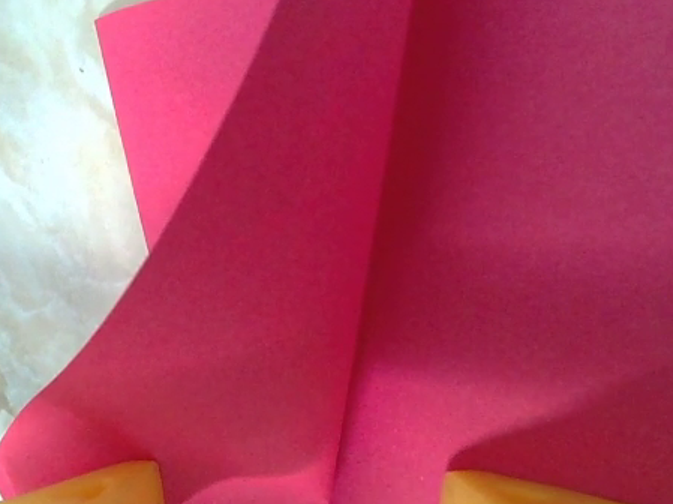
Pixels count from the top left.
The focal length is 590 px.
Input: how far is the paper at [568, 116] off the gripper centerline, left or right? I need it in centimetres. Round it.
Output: right by 3 centimetres
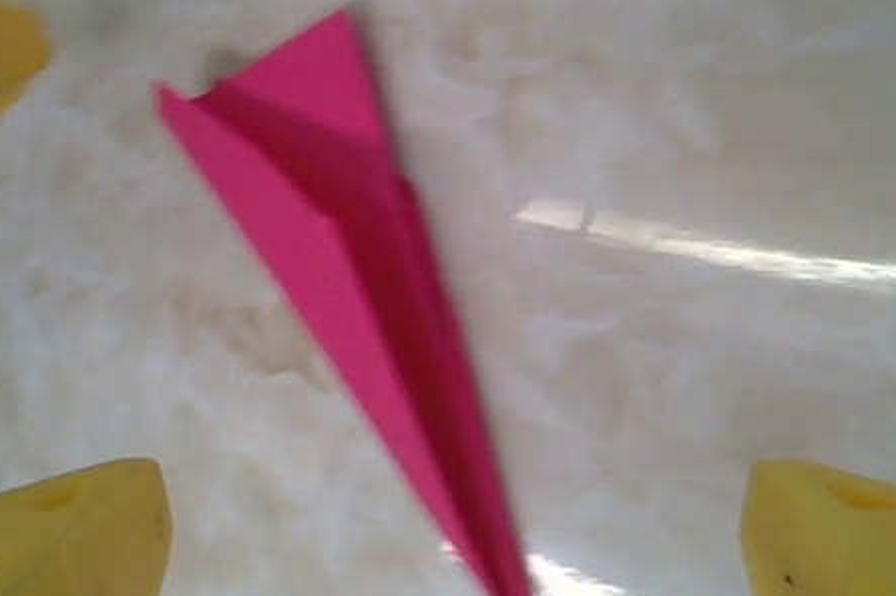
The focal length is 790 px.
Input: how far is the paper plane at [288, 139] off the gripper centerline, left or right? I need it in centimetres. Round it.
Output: left by 5 centimetres
